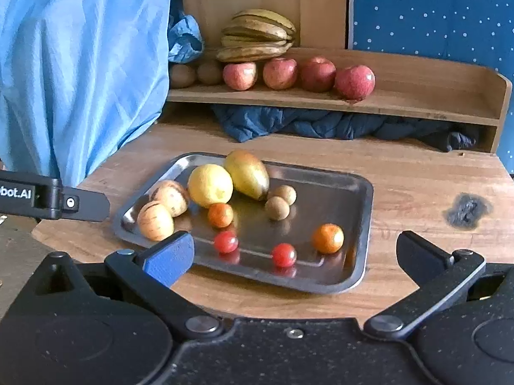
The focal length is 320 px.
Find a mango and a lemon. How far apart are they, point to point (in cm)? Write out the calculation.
Mango: at (246, 174), depth ≈ 39.8 cm
Lemon: at (210, 185), depth ≈ 36.6 cm
Difference across the image ≈ 4.2 cm
Depth difference = 39.8 - 36.6 = 3.2 cm
Distance = sqrt(difference across the image^2 + depth difference^2) = sqrt(4.2^2 + 3.2^2) = 5.3 cm
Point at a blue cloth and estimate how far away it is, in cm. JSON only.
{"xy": [72, 36], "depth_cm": 38.5}
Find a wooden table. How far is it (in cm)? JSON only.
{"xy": [417, 162], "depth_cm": 48.7}
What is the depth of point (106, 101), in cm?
49.2
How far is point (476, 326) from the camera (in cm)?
4.9
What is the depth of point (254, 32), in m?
0.54
